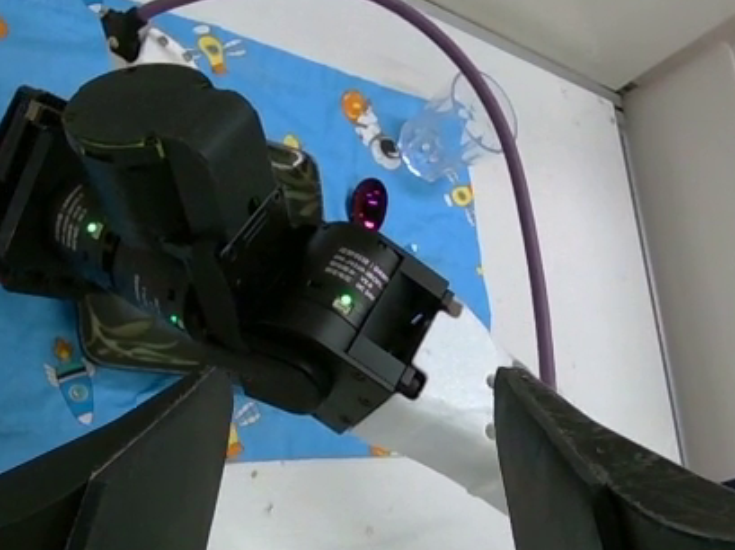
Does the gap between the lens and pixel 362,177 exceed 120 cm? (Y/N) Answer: N.
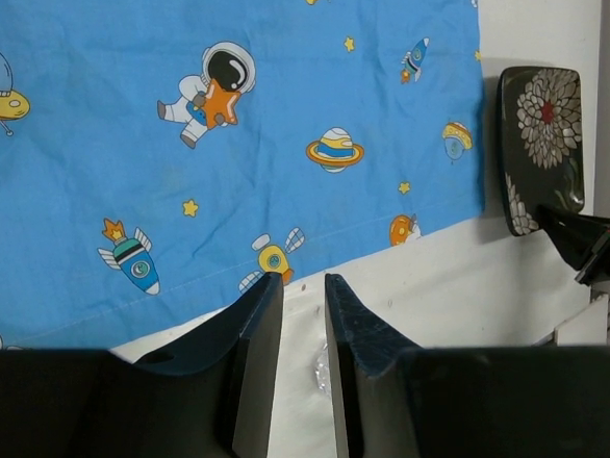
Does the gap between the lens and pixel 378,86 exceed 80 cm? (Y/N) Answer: N.
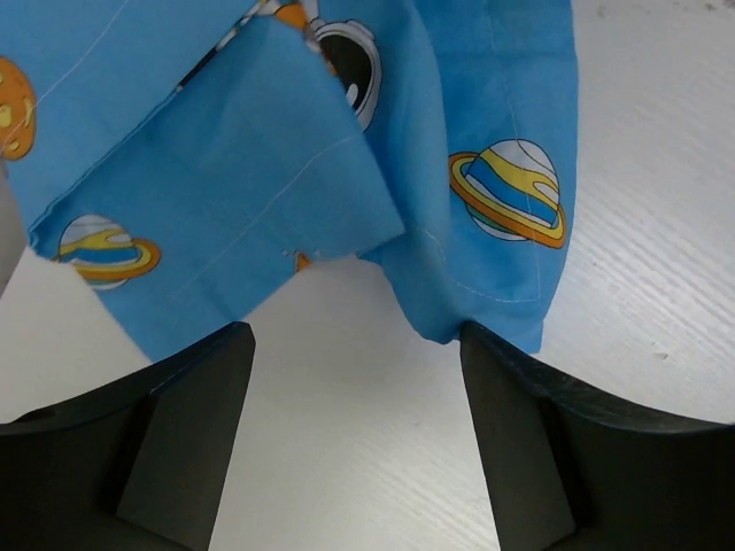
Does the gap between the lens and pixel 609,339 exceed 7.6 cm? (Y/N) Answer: Y.
